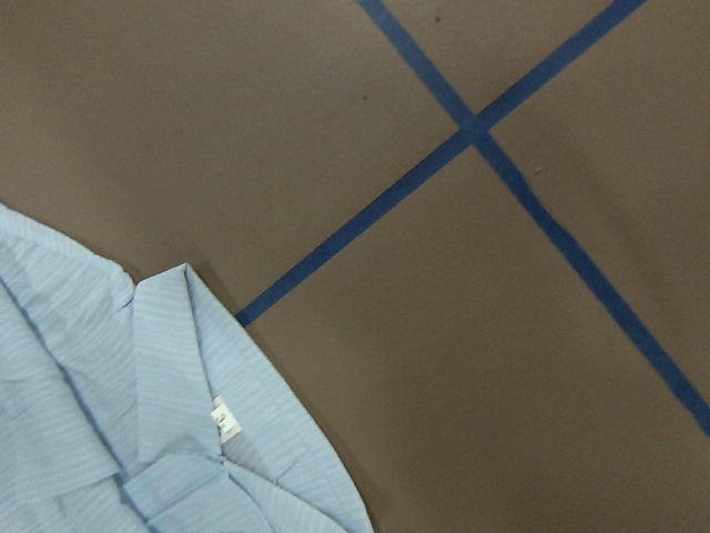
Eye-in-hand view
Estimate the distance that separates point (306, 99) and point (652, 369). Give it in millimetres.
231 mm

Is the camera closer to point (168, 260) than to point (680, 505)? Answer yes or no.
No

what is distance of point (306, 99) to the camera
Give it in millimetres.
289 mm

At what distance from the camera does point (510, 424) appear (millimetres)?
277 mm

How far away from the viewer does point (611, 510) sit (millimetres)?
268 mm

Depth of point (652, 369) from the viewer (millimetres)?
257 mm

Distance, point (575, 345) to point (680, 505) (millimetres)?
96 mm

